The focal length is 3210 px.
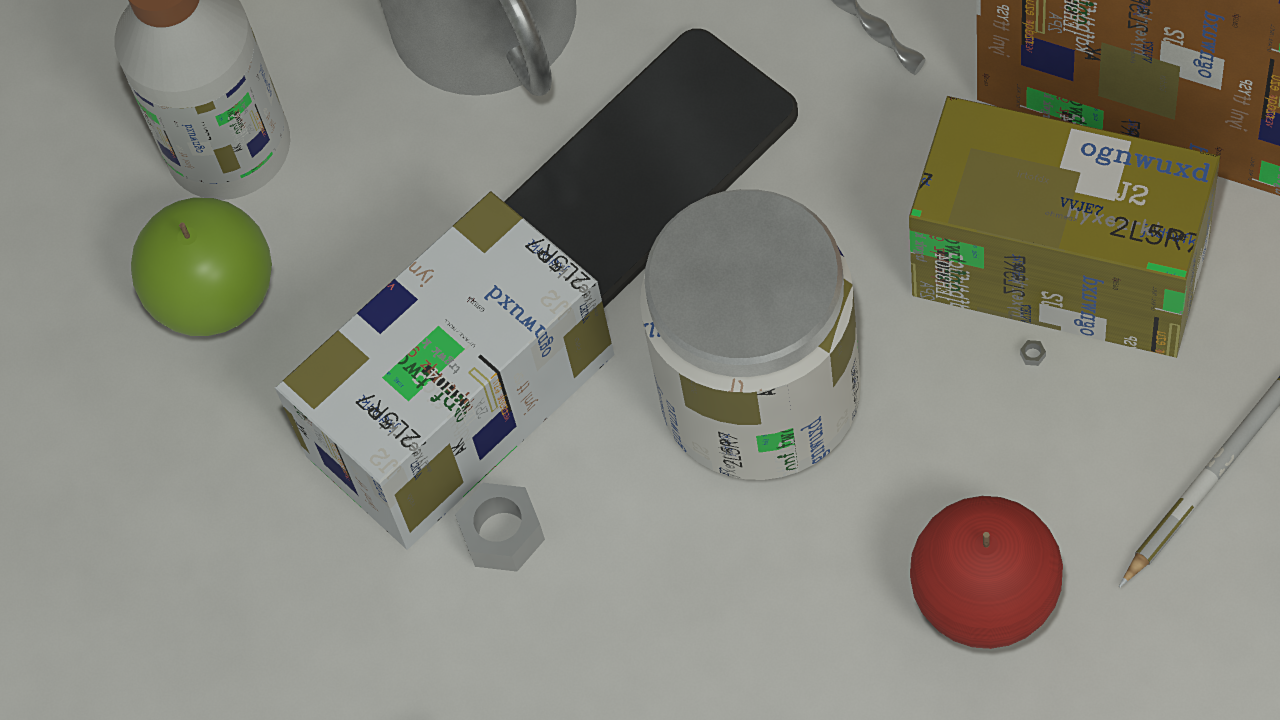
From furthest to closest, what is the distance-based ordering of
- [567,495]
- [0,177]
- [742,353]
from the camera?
[0,177] > [567,495] > [742,353]

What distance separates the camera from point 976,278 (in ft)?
4.497

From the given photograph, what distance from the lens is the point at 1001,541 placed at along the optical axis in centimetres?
128.9

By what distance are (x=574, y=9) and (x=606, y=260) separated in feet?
0.440

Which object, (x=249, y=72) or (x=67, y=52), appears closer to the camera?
(x=249, y=72)

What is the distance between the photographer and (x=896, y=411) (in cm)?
138.2

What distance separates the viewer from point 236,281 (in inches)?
54.74

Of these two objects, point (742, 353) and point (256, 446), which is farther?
point (256, 446)

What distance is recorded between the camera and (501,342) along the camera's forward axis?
1334mm

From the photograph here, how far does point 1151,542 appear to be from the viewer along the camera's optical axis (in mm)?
1335

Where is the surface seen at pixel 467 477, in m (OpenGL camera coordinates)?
(-0.074, -0.050, -1.373)

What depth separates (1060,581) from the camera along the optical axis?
1.303 metres

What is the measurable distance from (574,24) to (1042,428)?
0.971ft

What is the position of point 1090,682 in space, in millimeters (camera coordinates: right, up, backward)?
(185, -133, -1319)

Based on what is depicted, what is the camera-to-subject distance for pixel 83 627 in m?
1.374

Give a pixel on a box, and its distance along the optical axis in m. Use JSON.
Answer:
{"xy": [1062, 225], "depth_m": 1.331}

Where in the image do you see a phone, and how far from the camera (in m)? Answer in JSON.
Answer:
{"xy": [654, 156], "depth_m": 1.440}

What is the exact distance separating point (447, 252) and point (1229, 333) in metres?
0.338

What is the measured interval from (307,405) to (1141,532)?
35.3 cm
